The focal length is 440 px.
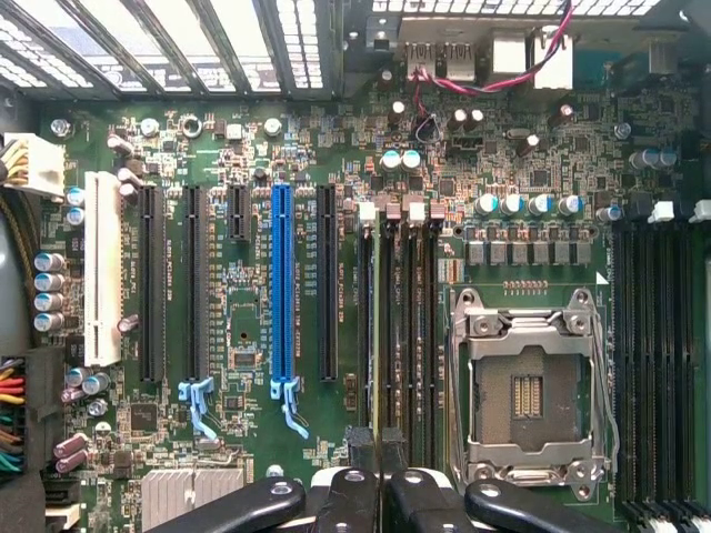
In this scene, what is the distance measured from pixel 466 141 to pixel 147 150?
0.152 meters

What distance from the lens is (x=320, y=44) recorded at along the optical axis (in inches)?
6.34

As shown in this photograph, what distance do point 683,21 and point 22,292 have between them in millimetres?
314

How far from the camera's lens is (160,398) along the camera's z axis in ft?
0.681

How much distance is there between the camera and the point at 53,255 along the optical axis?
0.660ft

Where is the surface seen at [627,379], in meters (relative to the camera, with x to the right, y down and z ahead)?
(0.134, 0.053, 0.212)

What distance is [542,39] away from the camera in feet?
0.606

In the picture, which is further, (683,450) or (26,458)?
(683,450)

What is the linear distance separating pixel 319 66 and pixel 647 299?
0.621ft

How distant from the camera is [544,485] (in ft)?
0.694

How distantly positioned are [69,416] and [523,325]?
0.220m

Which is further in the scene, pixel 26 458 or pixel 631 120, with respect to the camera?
pixel 631 120

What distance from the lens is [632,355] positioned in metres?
0.212

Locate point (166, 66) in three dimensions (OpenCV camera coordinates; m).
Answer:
(-0.078, -0.085, 0.180)

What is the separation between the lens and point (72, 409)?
206 mm

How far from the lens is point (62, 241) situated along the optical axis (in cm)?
20.6
